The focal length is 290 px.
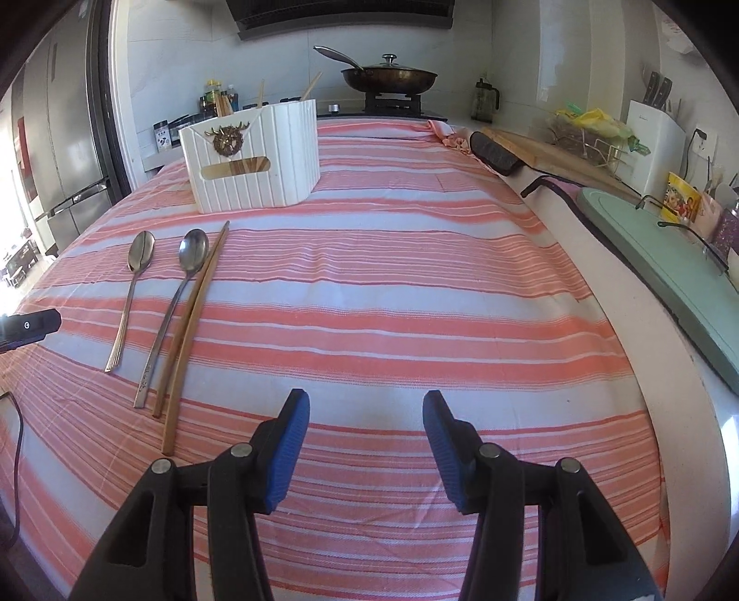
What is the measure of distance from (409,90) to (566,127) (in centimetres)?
49.2

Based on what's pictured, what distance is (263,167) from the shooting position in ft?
0.889

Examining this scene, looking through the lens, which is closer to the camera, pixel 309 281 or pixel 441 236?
pixel 309 281

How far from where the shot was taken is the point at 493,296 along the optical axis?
19.2 cm

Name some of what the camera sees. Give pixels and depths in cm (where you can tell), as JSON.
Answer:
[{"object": "green tray", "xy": [661, 259]}, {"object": "cutting board", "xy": [545, 153], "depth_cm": 31.2}, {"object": "white ribbed utensil holder", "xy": [252, 153], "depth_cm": 25.7}, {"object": "knife block", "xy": [654, 134]}, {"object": "smaller metal spoon", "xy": [141, 253], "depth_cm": 23.6}, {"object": "lidded pan", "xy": [390, 76], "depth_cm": 61.6}]

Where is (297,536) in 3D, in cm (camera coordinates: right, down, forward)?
(-2.8, 9.0, 9.1)

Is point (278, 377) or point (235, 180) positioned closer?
point (278, 377)

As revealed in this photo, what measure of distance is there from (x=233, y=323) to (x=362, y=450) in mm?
121

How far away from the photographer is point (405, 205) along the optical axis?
0.973 ft

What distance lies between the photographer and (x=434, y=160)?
0.456 meters

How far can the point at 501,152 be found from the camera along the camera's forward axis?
35.4 cm

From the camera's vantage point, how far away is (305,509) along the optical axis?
0.100 meters

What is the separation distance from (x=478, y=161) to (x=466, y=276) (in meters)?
0.409

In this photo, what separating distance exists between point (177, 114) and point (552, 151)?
1.254 m

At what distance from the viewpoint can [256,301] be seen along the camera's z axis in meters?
0.194

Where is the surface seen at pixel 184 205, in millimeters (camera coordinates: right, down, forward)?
(-279, -175, 348)

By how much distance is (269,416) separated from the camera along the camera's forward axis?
5.24 inches

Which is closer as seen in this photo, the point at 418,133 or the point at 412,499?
the point at 412,499
